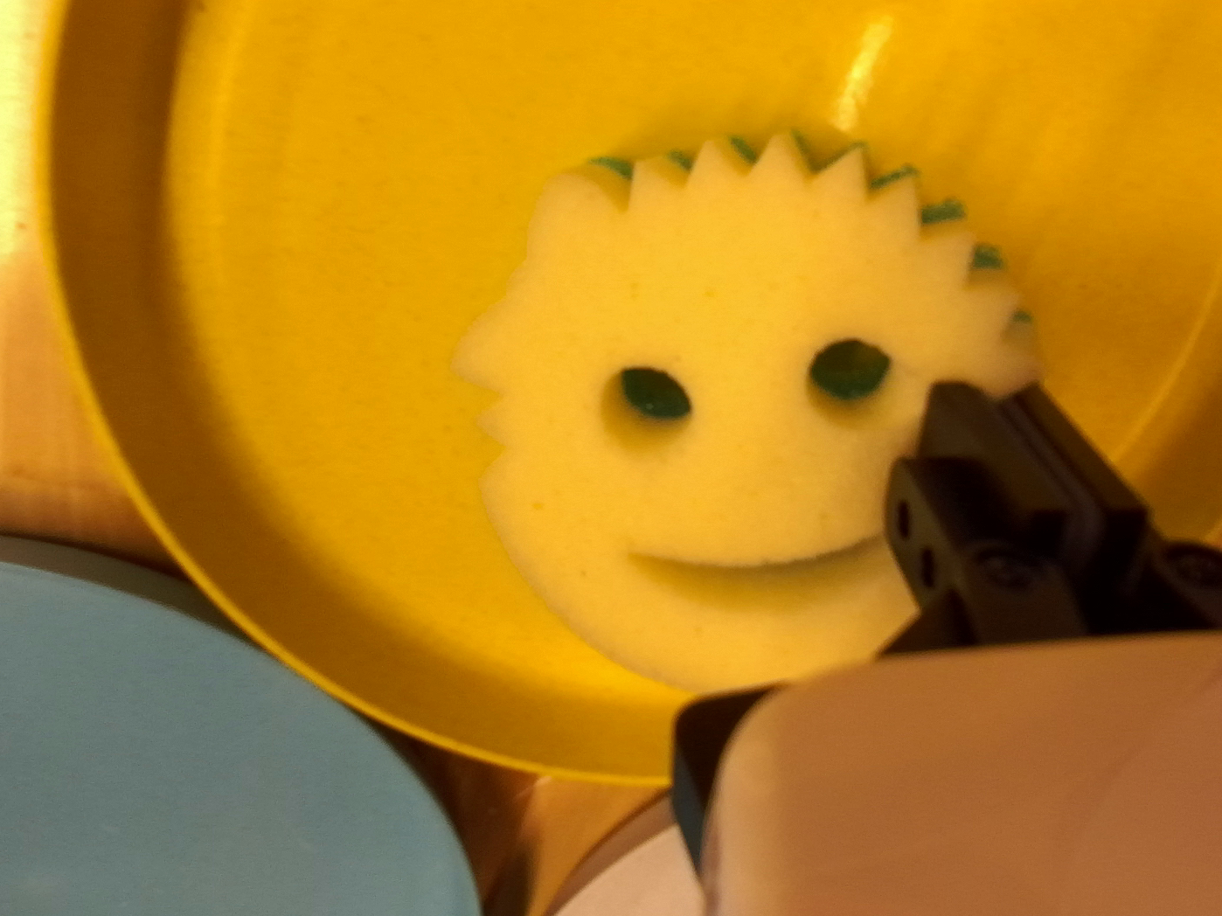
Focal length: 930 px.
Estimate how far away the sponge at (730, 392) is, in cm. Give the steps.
Real size ≈ 9.8 cm
Endpoints: (599, 651), (857, 146)
Size in pixels = √((857 − 599)² + (651 − 146)²) = 567 px
Depth = focal length × real size ÷ size in pixels = 930 × 9.8 ÷ 567 = 16.1 cm
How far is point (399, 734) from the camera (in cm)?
23.9
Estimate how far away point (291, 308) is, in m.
0.192
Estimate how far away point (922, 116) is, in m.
0.182
